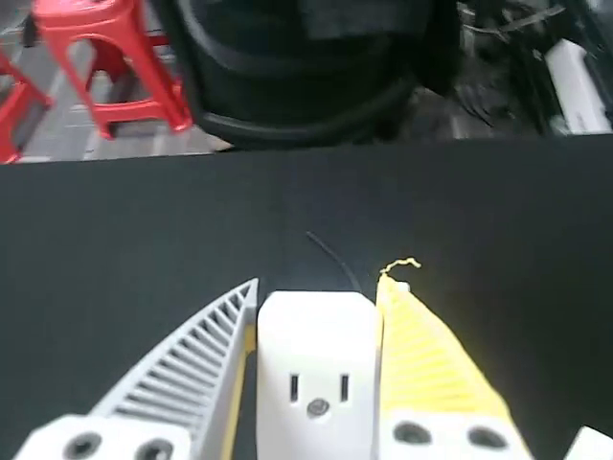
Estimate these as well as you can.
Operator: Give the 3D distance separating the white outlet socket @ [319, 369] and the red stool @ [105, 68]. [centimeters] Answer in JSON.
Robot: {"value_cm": 167.9}
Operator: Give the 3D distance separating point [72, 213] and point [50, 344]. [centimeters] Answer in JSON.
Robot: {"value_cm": 12.7}
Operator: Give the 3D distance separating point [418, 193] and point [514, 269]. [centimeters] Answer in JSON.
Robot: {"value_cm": 10.1}
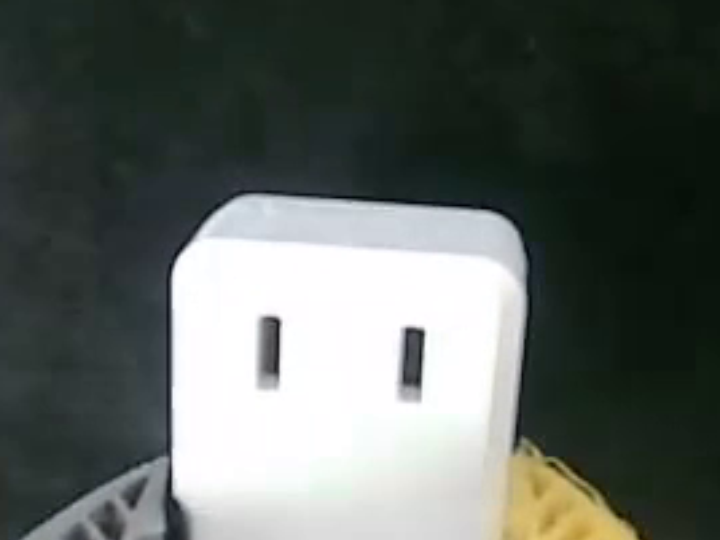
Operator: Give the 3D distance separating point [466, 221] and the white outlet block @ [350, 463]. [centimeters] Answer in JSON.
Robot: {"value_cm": 2.4}
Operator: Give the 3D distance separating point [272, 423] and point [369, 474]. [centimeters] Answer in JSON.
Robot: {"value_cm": 1.0}
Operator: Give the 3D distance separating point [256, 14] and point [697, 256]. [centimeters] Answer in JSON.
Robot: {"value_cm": 5.4}
